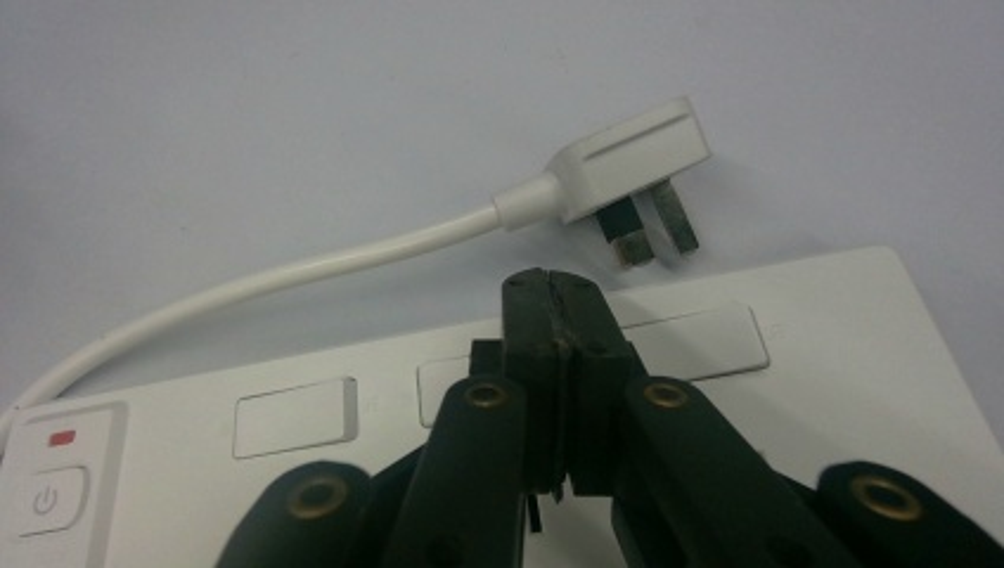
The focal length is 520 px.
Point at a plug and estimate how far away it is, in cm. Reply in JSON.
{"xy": [621, 162], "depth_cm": 11.7}
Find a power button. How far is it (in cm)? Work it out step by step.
Pixel: (53, 493)
Opposite edges: (48, 471), (57, 530)
Apparent span = sqrt((57 - 48)^2 + (530 - 471)^2) = 60 px
Real span ≈ 1.4 cm
Distance from the camera = focal length * real span / apparent span = 520 * 1.4 / 60 = 12.1 cm
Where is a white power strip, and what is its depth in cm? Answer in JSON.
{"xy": [140, 467], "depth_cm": 11.7}
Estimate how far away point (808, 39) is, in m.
0.162
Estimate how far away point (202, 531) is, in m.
0.109
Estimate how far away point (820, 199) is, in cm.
14.1
